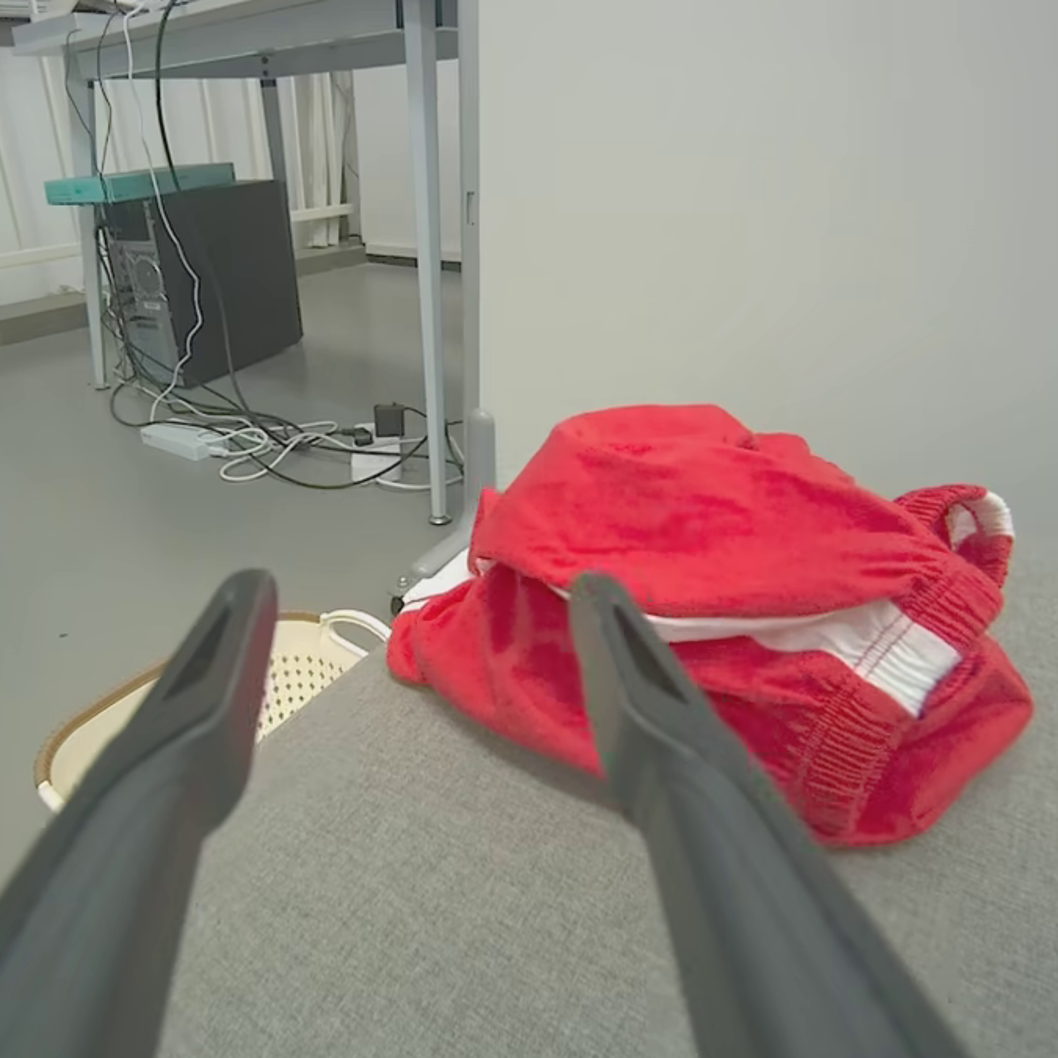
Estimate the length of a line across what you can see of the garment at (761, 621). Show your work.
Actual size ≈ 19.8 cm
Endpoints: (475, 533), (1032, 705)
Apparent size = √((1032 - 475)² + (705 - 533)²) = 583 px
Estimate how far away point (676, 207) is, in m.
0.763
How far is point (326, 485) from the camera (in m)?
1.441
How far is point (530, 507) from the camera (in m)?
0.275
